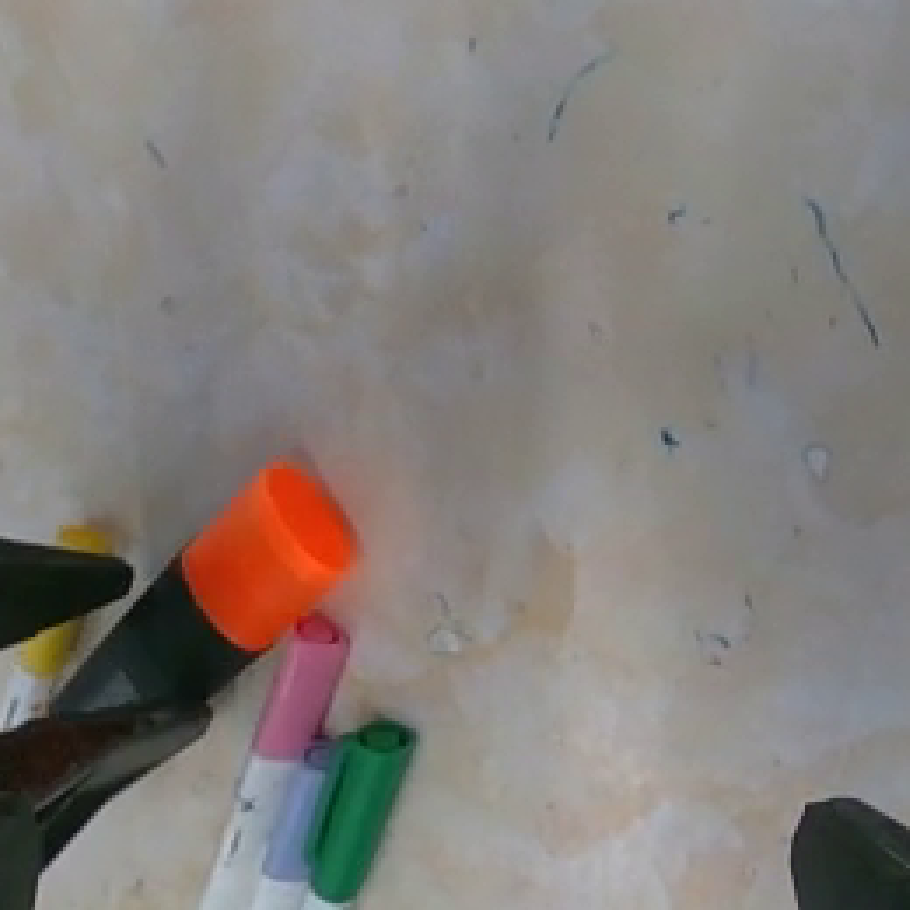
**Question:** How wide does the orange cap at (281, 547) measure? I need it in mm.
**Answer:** 35 mm

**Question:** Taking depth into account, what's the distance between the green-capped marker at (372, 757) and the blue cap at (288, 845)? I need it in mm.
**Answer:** 34 mm

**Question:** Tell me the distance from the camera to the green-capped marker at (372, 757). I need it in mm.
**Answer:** 270 mm

